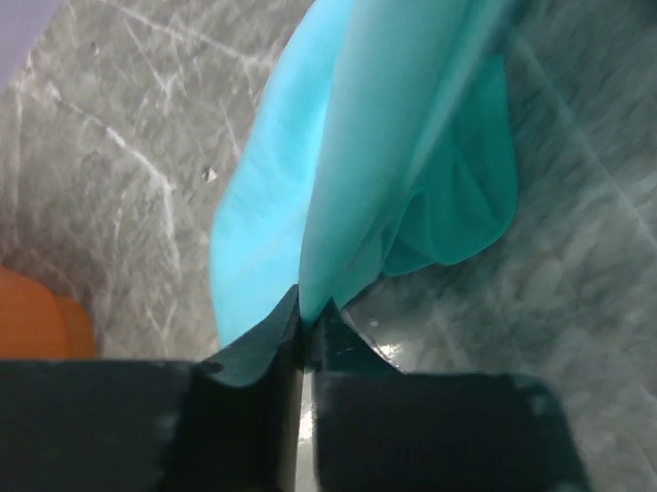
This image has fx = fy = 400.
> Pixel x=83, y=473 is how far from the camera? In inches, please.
1.1 in
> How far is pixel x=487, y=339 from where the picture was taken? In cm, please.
20.7 cm
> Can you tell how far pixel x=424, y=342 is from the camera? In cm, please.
21.8 cm
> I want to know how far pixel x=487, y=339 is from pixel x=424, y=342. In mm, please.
32 mm
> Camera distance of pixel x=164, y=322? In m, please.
0.288 m
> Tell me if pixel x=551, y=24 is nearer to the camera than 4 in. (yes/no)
no
